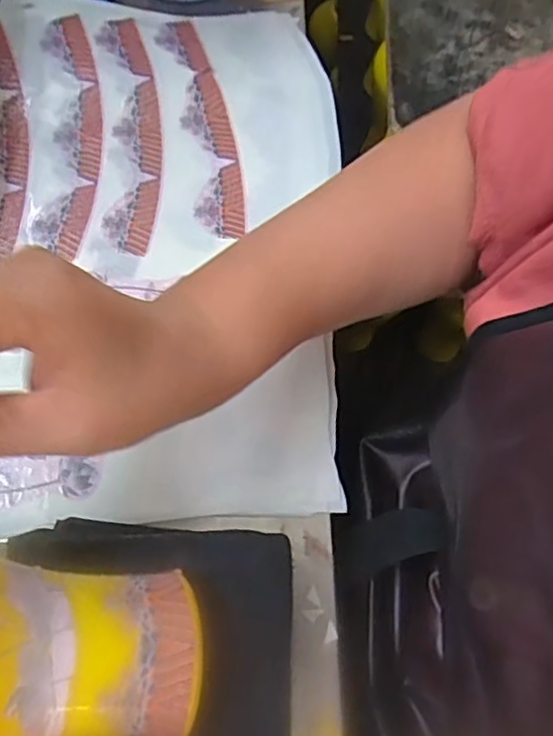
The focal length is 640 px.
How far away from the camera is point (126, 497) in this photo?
0.36 m

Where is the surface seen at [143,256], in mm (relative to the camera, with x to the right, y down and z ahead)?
(-91, -73, 428)

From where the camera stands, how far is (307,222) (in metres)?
0.31

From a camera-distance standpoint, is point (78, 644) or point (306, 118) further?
point (306, 118)

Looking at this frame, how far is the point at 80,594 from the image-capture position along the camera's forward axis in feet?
0.77

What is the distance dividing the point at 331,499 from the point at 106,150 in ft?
0.97

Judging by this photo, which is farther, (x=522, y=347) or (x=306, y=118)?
(x=306, y=118)

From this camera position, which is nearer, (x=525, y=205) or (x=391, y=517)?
(x=525, y=205)

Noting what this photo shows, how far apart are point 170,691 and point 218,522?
0.14 m

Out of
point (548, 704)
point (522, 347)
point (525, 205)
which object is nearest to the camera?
point (548, 704)

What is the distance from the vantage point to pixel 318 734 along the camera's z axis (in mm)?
332

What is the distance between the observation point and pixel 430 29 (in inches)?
26.17

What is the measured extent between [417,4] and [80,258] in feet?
1.53

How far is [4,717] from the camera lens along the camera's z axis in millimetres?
202

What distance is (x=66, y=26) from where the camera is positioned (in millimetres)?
486

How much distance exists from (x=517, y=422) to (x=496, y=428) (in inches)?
0.47

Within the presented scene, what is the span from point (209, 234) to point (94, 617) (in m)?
0.28

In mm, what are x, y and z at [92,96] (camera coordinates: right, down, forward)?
(-138, -198, 476)

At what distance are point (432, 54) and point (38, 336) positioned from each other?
57.5cm

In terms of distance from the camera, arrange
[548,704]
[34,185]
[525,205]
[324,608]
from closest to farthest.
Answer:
1. [548,704]
2. [525,205]
3. [324,608]
4. [34,185]

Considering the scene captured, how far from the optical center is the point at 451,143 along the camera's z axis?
0.33m

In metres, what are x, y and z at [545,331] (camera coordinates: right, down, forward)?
(0.101, -0.013, 0.255)

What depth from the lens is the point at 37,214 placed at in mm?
434
